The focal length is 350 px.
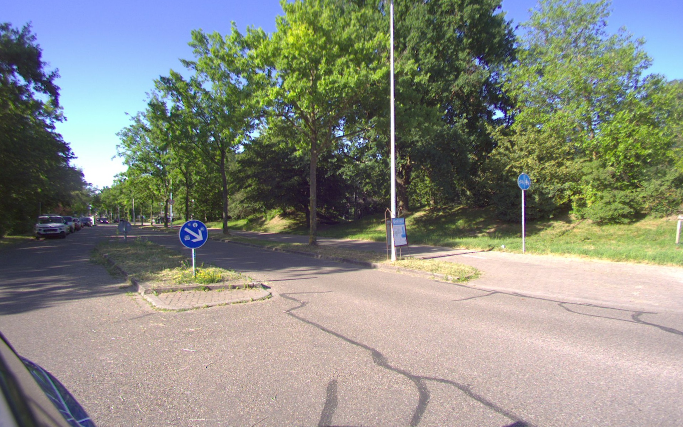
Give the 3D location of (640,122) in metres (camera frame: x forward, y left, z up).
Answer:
(18.29, -15.66, 4.51)

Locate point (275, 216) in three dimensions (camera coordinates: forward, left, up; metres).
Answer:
(35.92, 6.10, -0.39)

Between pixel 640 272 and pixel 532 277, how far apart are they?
269cm

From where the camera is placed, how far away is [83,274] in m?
8.83

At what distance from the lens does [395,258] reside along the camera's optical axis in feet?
37.4

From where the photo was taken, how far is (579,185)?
1821cm

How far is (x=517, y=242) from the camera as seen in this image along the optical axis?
13.6 meters

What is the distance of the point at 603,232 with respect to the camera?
1607 centimetres

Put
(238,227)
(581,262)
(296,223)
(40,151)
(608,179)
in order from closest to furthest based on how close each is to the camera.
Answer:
1. (581,262)
2. (608,179)
3. (40,151)
4. (296,223)
5. (238,227)

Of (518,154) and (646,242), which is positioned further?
(518,154)

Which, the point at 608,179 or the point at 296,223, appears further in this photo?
the point at 296,223

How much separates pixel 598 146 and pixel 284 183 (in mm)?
18673

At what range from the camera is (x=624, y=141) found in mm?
15848

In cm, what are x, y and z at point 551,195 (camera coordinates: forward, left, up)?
(1941, -1179, 91)

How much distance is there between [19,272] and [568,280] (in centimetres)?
1394

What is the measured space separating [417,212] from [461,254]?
15.2 m

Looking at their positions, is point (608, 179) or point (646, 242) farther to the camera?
point (608, 179)

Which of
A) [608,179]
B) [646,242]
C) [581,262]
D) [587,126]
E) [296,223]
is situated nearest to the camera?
[581,262]

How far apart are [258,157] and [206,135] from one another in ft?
26.0

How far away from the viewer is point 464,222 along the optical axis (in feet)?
70.9

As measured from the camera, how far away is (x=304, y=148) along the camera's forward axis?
2024cm

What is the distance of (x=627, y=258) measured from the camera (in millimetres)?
10583

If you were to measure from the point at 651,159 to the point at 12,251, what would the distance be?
102 ft
